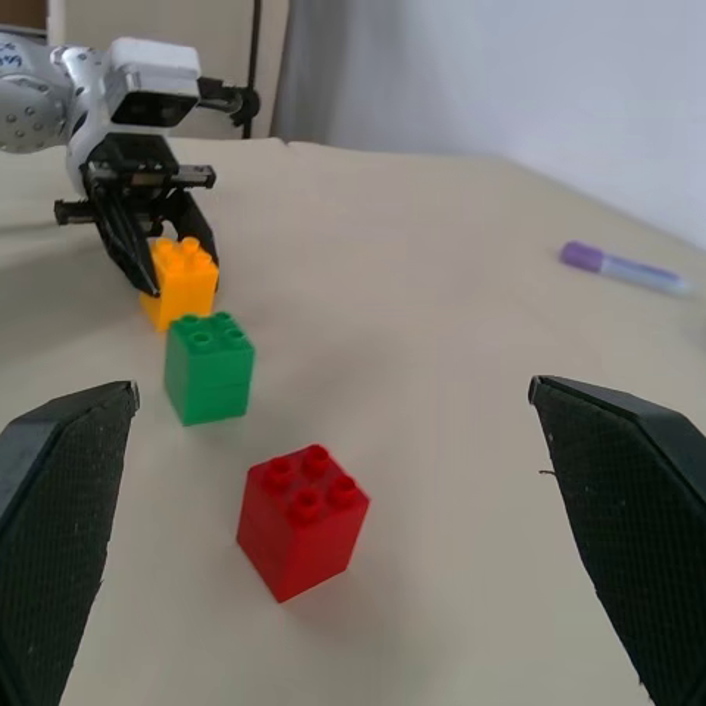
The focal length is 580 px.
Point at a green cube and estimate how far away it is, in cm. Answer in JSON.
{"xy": [209, 353], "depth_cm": 25.5}
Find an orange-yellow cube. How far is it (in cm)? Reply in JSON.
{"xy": [187, 272], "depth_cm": 31.5}
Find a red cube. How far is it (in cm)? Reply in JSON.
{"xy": [305, 508], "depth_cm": 18.4}
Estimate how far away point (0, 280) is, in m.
0.34
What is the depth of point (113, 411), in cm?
9.0
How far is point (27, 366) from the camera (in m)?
0.29
